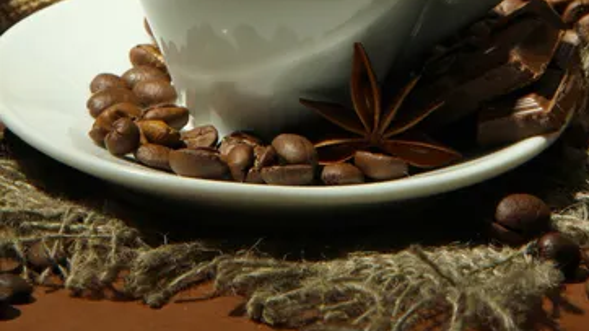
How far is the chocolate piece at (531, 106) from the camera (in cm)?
72.7
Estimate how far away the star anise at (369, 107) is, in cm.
72.6
